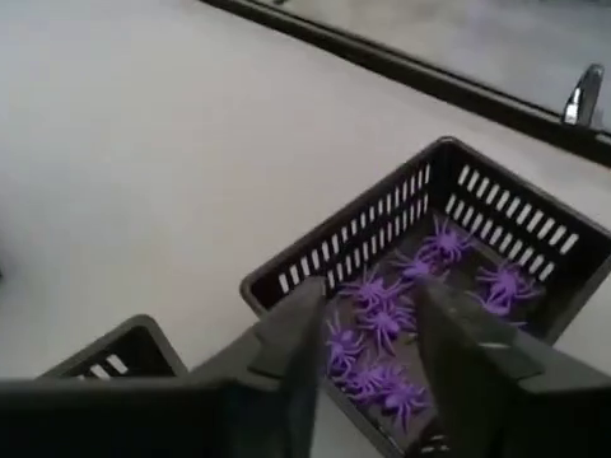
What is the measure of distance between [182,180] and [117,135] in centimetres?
8.3

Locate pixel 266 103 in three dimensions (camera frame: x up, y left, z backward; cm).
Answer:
(11.0, 3.3, -36.5)

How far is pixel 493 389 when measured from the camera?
0.07m

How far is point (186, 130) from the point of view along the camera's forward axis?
13.70 inches

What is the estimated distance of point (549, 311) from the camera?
0.715ft

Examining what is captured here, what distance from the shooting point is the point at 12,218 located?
299mm

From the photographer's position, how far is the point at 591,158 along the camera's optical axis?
0.31 metres

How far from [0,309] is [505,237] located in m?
0.30

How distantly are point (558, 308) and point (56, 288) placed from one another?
0.959 ft

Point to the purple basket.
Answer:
(348,242)

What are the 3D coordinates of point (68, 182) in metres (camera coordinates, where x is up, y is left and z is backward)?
(0.035, 0.176, -0.318)

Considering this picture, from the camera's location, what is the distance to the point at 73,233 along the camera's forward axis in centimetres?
28.9

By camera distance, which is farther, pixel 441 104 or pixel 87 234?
pixel 441 104

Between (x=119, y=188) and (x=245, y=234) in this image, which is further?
(x=119, y=188)

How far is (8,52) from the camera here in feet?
1.43

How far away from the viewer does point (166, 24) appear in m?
0.46

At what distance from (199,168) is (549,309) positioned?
10.02 inches

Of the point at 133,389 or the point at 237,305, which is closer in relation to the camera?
the point at 133,389
